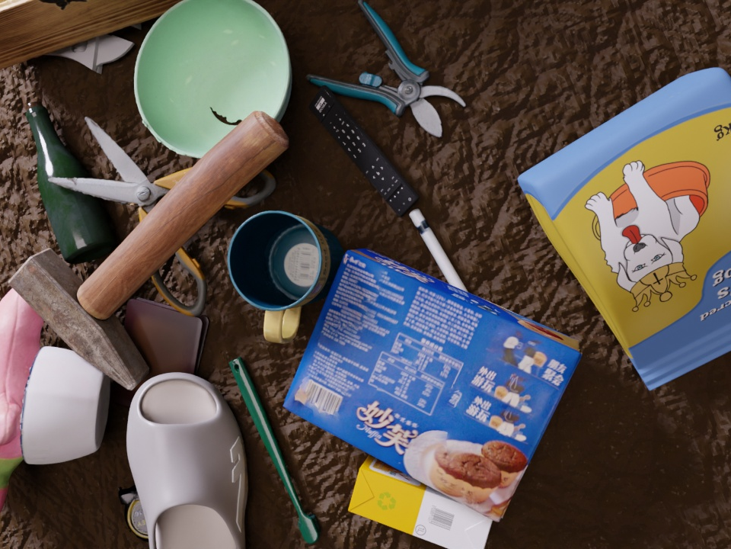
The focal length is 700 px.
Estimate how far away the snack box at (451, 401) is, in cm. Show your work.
Edges: (317, 322), (543, 434)
Actual size ≈ 21.7 cm
Apparent size = √((543 - 317)² + (434 - 322)²) = 252 px
Distance from the camera = focal length × actual size / apparent size = 700 × 21.7 / 252 = 60.3 cm
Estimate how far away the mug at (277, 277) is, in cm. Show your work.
Edges: (335, 236), (264, 336)
Actual size ≈ 11.0 cm
Apparent size = √((335 - 264)² + (336 - 236)²) = 123 px
Distance from the camera = focal length × actual size / apparent size = 700 × 11.0 / 123 = 62.6 cm
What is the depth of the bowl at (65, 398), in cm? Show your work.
Edges: (58, 347), (58, 463)
Actual size ≈ 11.5 cm
Apparent size = 463 - 347 = 116 px
Distance from the camera = focal length × actual size / apparent size = 700 × 11.5 / 116 = 69.4 cm
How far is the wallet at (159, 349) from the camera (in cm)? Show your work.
Edges: (143, 299), (125, 406)
Actual size ≈ 11.1 cm
Apparent size = √((143 - 125)² + (406 - 299)²) = 109 px
Distance from the camera = focal length × actual size / apparent size = 700 × 11.1 / 109 = 71.3 cm
